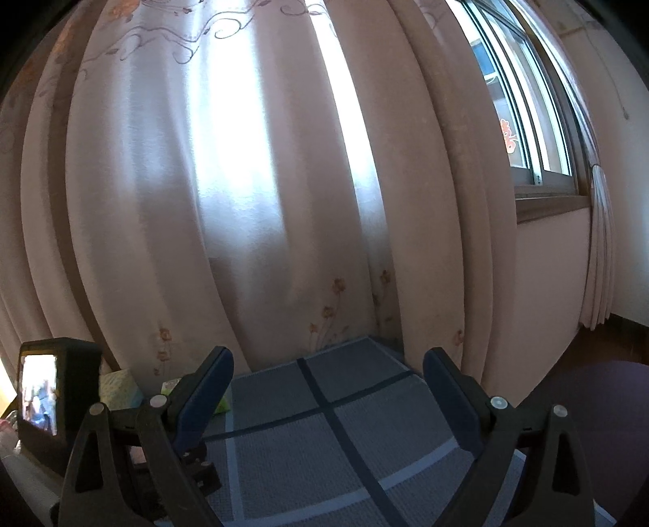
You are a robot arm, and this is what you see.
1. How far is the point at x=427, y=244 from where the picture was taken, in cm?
21.2
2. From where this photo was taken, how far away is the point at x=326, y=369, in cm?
29.3
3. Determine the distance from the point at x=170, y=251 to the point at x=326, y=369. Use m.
0.229
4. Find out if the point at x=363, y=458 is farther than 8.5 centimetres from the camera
yes
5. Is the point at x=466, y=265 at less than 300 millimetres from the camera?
yes
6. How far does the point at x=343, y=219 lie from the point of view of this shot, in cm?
28.7
